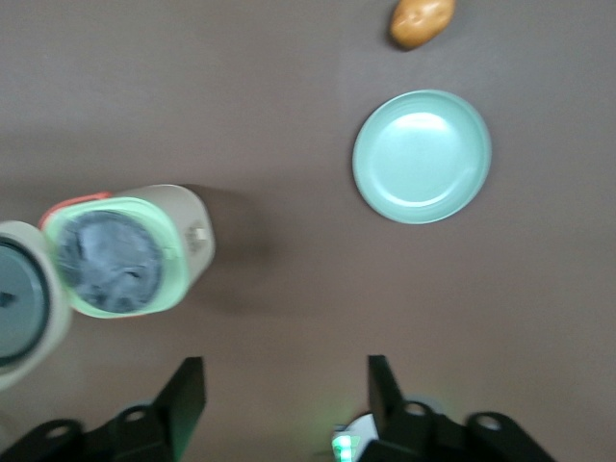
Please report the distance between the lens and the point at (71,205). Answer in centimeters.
45.5
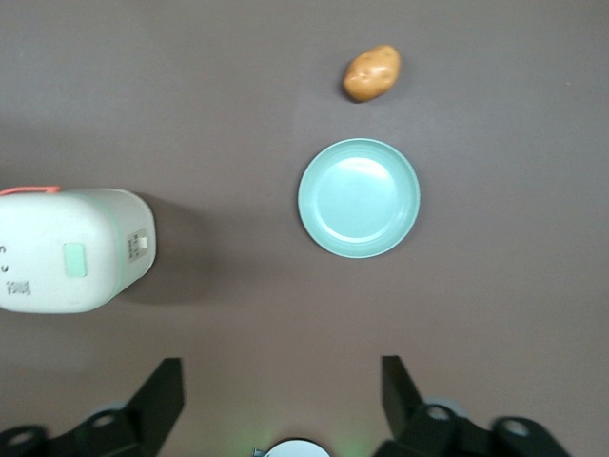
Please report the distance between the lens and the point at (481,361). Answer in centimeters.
67.6
